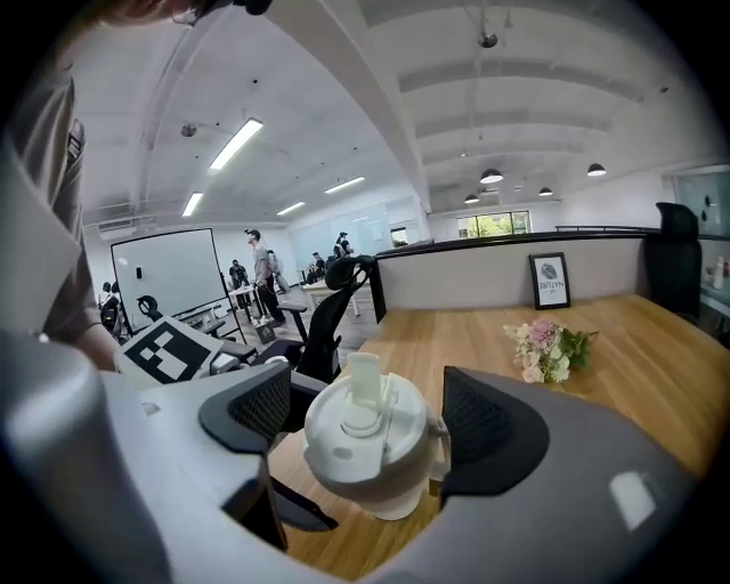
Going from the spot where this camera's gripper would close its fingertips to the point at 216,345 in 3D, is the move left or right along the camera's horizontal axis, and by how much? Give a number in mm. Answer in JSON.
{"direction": "left", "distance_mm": 122}

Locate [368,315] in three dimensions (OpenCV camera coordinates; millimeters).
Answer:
(67, 471, 3010)

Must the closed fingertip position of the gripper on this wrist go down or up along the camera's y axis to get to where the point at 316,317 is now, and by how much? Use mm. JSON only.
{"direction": "down", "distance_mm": 51}

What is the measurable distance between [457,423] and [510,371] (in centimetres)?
37.4

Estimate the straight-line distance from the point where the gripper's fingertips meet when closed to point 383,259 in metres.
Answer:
0.69

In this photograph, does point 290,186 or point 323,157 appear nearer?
point 323,157

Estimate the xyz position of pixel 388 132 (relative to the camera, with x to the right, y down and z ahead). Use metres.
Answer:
(0.239, -1.608, 1.420)

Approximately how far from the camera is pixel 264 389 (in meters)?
0.06

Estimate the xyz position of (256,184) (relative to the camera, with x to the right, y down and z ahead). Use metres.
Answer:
(-3.167, -3.036, 4.086)

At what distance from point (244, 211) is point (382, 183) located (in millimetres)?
4837

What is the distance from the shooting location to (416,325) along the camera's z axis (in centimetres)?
60.1

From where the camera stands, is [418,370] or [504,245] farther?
[504,245]

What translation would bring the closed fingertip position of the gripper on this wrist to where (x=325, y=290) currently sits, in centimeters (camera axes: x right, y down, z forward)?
(-39.3, -3.6, 161.3)

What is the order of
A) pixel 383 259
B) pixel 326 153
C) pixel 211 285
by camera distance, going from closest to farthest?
pixel 383 259
pixel 211 285
pixel 326 153

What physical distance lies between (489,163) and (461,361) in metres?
6.82

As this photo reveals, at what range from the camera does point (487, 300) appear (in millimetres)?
606

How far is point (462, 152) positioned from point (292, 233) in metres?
6.39

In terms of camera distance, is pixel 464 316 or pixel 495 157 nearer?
pixel 464 316

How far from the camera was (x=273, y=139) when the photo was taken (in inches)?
105.10

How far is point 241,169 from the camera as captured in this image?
3192 mm

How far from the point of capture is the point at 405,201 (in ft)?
16.85

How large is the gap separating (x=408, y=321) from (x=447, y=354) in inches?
9.77

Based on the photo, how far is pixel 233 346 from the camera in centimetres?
72.2

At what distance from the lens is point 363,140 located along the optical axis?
3.46 meters

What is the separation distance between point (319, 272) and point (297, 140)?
3.82 metres

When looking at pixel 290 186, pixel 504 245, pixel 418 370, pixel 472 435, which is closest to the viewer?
pixel 472 435

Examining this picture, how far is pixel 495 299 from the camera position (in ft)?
1.94
